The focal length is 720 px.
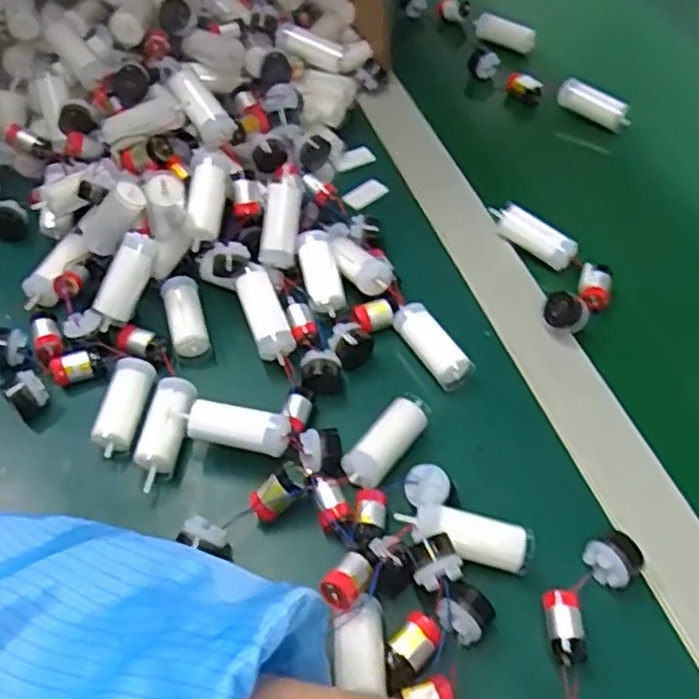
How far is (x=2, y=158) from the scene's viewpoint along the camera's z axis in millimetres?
504

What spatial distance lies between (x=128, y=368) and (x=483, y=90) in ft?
1.264

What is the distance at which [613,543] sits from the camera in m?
0.328

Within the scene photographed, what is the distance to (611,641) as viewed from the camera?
31.4 centimetres

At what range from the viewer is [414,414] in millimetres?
373

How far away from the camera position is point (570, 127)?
1.921 ft

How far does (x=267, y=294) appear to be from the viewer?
0.399m

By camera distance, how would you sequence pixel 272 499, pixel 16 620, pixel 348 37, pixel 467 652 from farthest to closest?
1. pixel 348 37
2. pixel 272 499
3. pixel 467 652
4. pixel 16 620

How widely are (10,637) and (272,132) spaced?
0.318 meters

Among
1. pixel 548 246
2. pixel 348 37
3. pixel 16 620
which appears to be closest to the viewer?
pixel 16 620

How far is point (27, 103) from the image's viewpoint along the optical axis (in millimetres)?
501

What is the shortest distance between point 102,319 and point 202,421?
0.097 metres

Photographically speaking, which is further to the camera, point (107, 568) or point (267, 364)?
point (267, 364)

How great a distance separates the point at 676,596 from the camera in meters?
0.329

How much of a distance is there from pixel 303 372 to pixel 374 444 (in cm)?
5.9

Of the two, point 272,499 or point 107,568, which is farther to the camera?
point 272,499

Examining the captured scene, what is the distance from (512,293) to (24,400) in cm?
28.8

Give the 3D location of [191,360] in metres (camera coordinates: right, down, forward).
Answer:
(-0.090, 0.006, 0.410)

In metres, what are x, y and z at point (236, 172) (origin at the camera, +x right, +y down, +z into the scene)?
(-0.067, -0.105, 0.426)

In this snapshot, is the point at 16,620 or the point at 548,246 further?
the point at 548,246

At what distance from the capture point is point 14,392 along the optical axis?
38.1cm

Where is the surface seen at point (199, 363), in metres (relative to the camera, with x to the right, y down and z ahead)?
(-0.086, 0.008, 0.411)

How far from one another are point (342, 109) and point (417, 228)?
0.109 metres
